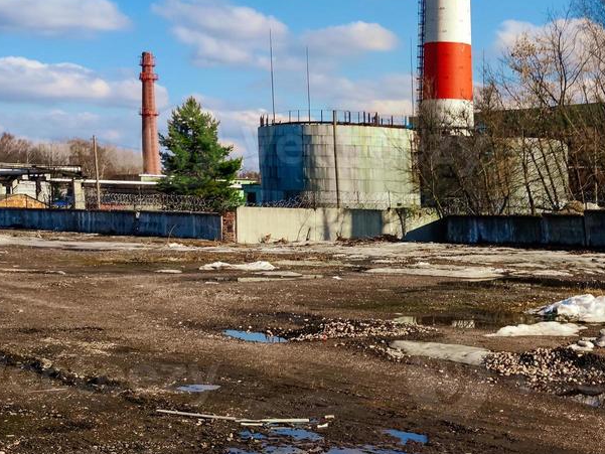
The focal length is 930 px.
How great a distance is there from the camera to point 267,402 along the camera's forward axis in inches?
341

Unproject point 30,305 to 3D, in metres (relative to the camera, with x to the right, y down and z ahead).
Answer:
(-4.51, 1.30, 16.55)

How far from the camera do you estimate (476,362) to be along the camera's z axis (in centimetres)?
1030

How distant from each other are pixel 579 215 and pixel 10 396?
2519cm

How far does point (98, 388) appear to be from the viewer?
946 cm

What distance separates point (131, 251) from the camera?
31.2 meters

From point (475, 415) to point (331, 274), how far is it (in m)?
14.8

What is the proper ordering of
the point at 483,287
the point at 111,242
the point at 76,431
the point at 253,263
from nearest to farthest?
the point at 76,431 → the point at 483,287 → the point at 253,263 → the point at 111,242

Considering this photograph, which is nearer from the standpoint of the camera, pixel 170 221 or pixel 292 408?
pixel 292 408

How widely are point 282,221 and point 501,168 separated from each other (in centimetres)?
1040

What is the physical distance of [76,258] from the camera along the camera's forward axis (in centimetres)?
2836

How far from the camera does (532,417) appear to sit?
25.5ft

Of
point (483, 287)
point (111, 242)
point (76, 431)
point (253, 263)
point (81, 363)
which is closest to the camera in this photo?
point (76, 431)

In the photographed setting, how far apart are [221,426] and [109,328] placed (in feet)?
20.5

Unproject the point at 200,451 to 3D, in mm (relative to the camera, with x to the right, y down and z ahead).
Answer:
(-723, 1638, 7074)

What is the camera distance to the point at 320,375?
9839 mm

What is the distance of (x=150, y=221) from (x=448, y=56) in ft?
49.8

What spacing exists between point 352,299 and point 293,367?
6775 mm

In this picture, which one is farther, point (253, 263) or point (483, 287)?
point (253, 263)

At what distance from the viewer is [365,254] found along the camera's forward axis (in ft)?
99.0

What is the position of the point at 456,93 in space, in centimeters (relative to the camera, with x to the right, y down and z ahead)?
(713, -621, 4234)

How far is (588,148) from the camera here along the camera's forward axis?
121ft

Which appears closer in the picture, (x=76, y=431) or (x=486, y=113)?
(x=76, y=431)
